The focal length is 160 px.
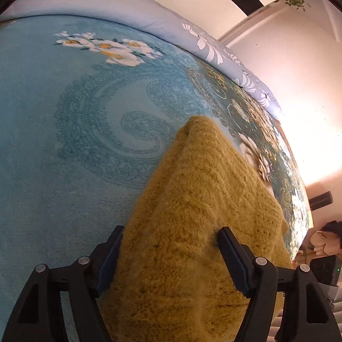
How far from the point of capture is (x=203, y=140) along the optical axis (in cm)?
13.9

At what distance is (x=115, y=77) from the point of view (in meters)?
0.188

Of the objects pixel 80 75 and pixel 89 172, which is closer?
pixel 89 172

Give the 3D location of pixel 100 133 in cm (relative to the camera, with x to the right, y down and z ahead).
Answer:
(-6.8, -3.7, 14.3)

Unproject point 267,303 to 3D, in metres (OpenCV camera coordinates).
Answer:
(0.039, 0.052, 0.039)

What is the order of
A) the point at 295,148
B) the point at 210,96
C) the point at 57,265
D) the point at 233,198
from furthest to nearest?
the point at 295,148
the point at 210,96
the point at 233,198
the point at 57,265

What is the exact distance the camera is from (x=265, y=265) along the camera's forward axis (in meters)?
0.063

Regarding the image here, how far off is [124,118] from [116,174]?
69 mm

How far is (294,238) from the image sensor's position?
38.6 cm

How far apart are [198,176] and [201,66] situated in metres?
0.447

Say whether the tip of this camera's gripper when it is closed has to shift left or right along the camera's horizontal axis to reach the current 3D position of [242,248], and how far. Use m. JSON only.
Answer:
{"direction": "right", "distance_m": 0.044}

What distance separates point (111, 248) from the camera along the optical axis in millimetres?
80

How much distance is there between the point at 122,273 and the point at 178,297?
35mm

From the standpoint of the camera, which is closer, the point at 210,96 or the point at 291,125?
the point at 210,96

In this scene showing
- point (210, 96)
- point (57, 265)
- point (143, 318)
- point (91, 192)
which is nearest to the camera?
point (143, 318)

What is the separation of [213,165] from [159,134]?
86mm

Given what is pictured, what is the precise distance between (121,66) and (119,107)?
0.098m

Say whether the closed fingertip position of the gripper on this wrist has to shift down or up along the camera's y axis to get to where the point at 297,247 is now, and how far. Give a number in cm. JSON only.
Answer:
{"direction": "down", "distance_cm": 21.4}

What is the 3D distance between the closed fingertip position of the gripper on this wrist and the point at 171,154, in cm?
6.3

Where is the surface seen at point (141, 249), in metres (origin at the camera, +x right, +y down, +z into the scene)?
(-0.017, 0.044, 0.083)

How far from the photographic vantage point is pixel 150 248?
81 millimetres

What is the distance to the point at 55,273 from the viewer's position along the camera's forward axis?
0.181 ft

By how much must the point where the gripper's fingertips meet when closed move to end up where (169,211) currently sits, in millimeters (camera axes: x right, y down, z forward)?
(-1, -22, -32)

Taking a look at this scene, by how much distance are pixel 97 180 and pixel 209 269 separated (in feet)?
0.369

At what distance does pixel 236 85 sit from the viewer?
0.605m

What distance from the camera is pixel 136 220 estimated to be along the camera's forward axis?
10.1cm

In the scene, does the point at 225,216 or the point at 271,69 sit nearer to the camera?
the point at 225,216
